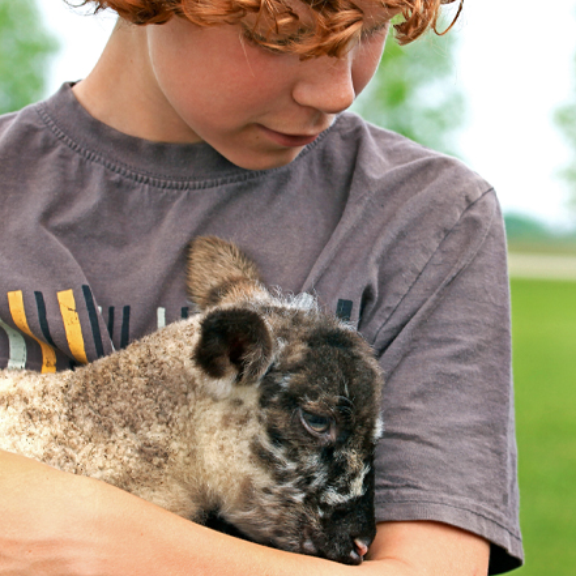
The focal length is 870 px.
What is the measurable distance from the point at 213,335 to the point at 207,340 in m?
0.03

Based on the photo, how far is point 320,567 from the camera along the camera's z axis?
7.25ft

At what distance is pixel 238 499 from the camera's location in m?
2.62

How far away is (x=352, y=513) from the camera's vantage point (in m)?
2.49

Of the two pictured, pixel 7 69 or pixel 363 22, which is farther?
pixel 7 69

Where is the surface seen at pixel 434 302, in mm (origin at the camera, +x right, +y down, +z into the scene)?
(435, 44, 2608)

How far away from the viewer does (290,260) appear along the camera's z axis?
2781 millimetres

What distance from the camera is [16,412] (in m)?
2.52

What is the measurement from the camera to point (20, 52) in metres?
26.6

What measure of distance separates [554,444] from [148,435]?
1154cm

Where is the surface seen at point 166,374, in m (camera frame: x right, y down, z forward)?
(-0.37, 0.26, 2.62)

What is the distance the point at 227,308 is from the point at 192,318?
0.35m

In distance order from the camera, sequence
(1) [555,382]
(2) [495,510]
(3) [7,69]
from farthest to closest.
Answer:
1. (3) [7,69]
2. (1) [555,382]
3. (2) [495,510]

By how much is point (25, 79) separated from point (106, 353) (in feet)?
85.0

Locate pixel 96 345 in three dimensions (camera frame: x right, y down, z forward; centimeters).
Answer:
(-60, 18, 271)

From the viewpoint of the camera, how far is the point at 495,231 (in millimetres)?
2759

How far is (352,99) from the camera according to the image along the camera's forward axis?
2523mm

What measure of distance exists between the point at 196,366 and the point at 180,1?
3.26ft

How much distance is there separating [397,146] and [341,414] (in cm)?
101

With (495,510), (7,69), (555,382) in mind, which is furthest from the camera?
(7,69)

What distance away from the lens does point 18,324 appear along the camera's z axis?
8.66 ft

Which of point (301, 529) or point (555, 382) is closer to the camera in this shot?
point (301, 529)
